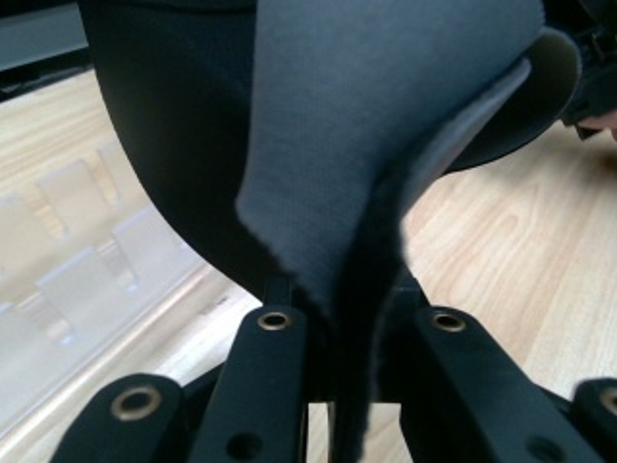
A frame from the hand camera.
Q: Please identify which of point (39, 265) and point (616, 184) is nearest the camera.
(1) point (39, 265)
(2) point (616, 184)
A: 1
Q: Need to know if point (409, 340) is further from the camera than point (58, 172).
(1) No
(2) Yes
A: 1
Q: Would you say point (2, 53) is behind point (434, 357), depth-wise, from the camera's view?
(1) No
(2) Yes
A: 2
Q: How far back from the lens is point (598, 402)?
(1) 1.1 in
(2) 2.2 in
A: 2
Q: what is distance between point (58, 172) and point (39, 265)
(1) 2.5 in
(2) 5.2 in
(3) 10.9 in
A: 1
